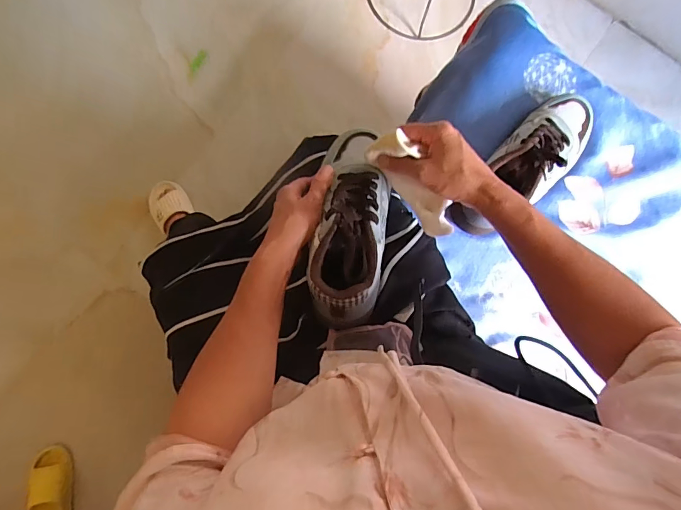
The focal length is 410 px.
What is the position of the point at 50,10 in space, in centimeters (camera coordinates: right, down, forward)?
(-84.5, -71.4, 119.7)

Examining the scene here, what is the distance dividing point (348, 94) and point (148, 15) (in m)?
0.641

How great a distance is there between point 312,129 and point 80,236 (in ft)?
2.462

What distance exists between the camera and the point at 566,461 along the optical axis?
224mm

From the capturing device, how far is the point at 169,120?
120.5 cm

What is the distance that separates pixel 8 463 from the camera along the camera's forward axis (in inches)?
44.59

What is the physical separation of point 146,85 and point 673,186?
130.1cm

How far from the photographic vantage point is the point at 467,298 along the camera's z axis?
634mm

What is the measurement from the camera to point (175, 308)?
2.449 ft

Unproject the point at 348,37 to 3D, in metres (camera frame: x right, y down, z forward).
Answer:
(0.025, -0.660, 1.243)

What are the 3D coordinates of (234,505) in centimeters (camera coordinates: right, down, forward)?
(-6.4, 15.2, 24.9)

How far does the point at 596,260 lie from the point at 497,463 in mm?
243

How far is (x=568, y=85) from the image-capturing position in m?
0.659

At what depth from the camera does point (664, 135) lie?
0.673 m

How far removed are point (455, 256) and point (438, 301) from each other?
11.3 centimetres

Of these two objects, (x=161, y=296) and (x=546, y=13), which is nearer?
(x=161, y=296)

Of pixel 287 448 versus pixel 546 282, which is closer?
pixel 287 448

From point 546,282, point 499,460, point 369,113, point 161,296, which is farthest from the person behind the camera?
point 369,113

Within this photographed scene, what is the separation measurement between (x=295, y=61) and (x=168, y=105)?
1.306ft

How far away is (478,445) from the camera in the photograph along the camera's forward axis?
0.832 ft

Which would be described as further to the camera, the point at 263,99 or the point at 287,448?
the point at 263,99

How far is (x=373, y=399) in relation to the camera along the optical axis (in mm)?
309

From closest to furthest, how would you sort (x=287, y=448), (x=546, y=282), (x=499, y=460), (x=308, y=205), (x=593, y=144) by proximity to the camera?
1. (x=499, y=460)
2. (x=287, y=448)
3. (x=546, y=282)
4. (x=308, y=205)
5. (x=593, y=144)
